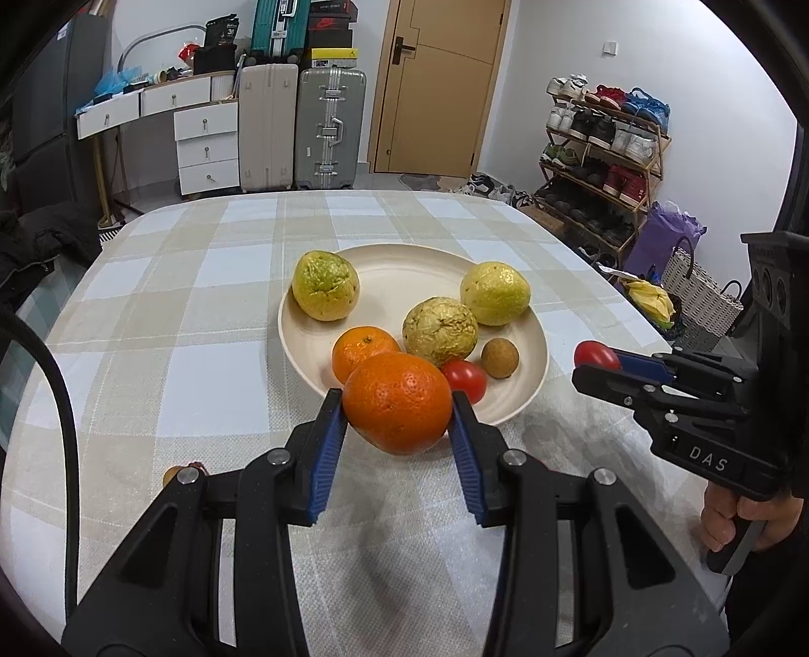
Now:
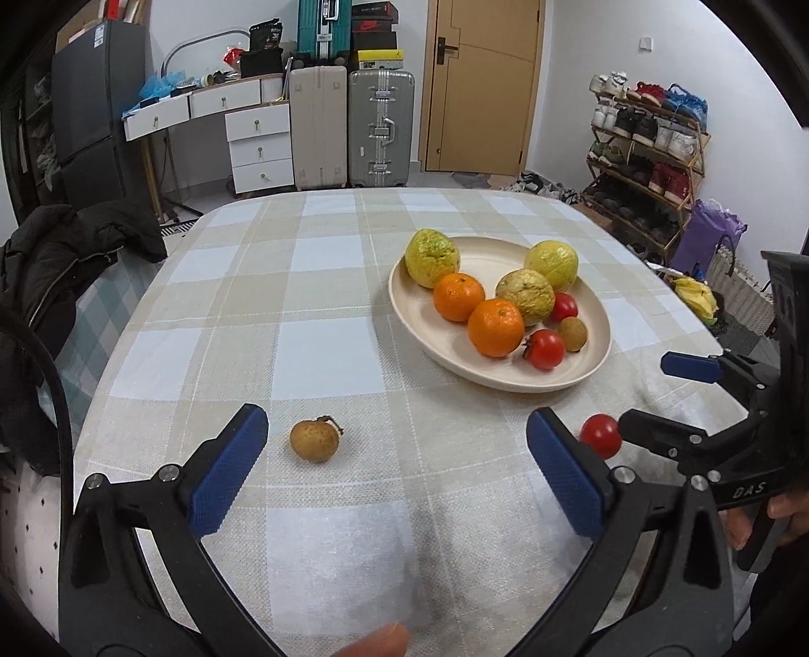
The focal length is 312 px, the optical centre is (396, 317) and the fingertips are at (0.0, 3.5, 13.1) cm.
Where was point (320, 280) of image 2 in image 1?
[221, 297]
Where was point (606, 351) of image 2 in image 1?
[542, 375]
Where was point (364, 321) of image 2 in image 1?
[257, 346]
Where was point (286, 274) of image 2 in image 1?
[189, 290]
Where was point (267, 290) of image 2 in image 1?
[168, 308]
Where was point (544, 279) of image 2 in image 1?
[465, 307]
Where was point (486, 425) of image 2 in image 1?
[384, 474]
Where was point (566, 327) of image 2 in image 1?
[493, 352]
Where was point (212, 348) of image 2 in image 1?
[109, 375]
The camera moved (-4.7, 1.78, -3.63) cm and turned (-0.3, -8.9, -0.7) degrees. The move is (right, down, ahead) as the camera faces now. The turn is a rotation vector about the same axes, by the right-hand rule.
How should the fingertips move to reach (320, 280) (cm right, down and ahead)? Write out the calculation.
In image 1: (221, 297)
Lens distortion: too large to triangulate
Depth ≈ 34.2 cm
Right of the camera ≈ -8.5 cm
Down from the camera ≈ -4.1 cm
From the fingertips = (right, down, depth) - fingertips = (-8.5, -4.1, 34.2) - (0.0, 3.5, 13.1) = (-8.5, -7.6, 21.1) cm
Between the fingers? no
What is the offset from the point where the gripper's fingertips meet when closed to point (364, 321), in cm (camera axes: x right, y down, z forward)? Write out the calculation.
In image 1: (257, 346)
Lens distortion: too large to triangulate
Depth ≈ 29.4 cm
Right of the camera = (x - centre x) · depth / focal length = (364 - 396) · 29.4 / 312 = -3.0 cm
Down from the camera = (y - centre y) · depth / focal length = (321 - 317) · 29.4 / 312 = 0.4 cm
From the fingertips = (right, down, depth) - fingertips = (-3.0, 0.4, 29.4) - (0.0, 3.5, 13.1) = (-3.0, -3.1, 16.3) cm
Between the fingers? no
